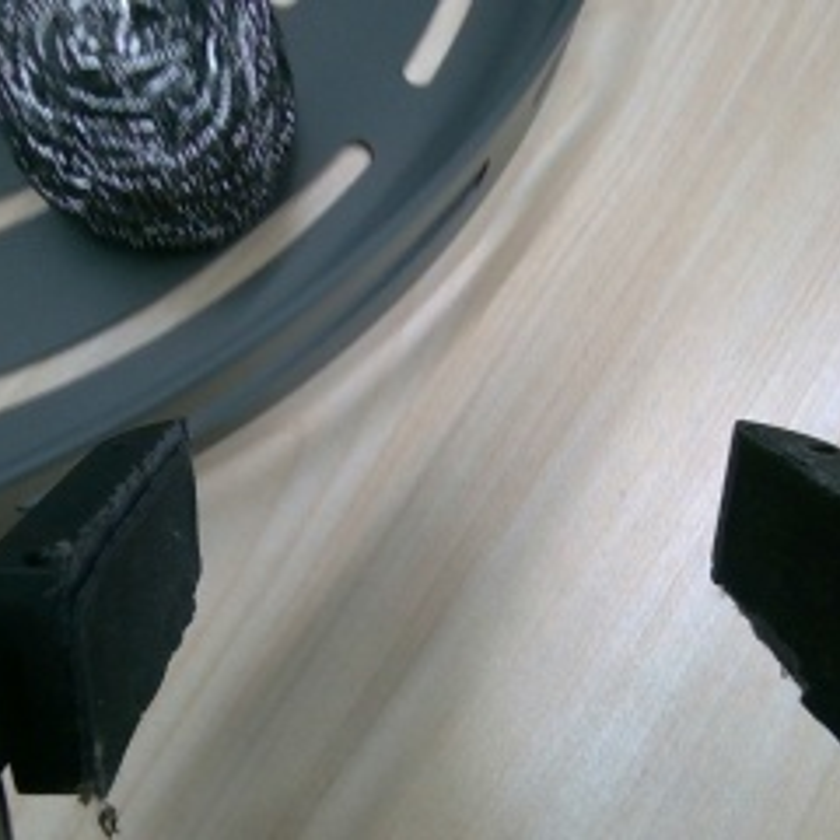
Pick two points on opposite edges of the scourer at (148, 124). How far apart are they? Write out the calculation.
True size ≈ 5.5 cm
Endpoints: (1, 124), (292, 124)
Size in pixels = 292 − 1 = 291 px
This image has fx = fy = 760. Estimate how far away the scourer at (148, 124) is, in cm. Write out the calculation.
Depth = focal length × true size / size in pixels = 760 × 5.5 / 291 = 14.4 cm
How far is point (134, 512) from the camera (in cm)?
7.9
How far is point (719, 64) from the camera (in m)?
0.195
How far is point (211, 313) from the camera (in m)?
0.169
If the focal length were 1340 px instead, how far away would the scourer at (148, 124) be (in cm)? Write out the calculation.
Depth = focal length × true size / size in pixels = 1340 × 5.5 / 291 = 25.3 cm
